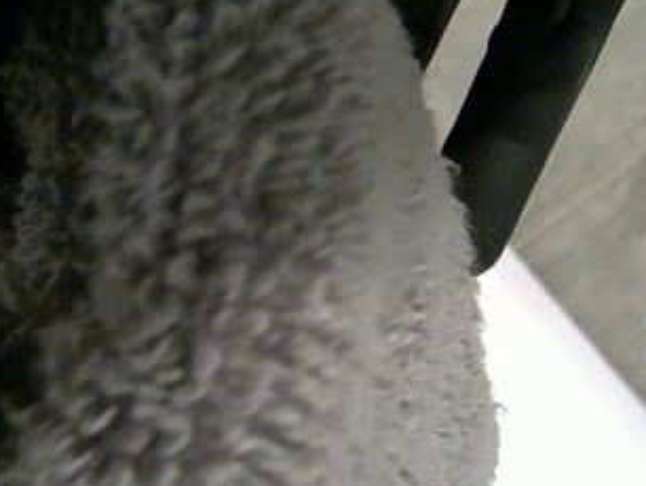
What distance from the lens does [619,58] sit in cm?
66.6

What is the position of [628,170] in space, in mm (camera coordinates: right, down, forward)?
(224, -54, 657)

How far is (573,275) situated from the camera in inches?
26.29

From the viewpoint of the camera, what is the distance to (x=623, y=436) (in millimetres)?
491

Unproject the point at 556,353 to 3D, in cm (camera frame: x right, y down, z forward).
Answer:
(13.3, 6.5, 50.6)

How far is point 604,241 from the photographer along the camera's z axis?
2.164ft

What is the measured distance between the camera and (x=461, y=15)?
0.72 metres

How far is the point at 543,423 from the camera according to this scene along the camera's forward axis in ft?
1.21

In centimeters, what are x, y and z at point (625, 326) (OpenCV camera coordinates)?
(22.0, 6.2, 64.8)

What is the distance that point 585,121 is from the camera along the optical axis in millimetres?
673

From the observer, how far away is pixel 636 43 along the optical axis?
661 mm

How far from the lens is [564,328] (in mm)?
608
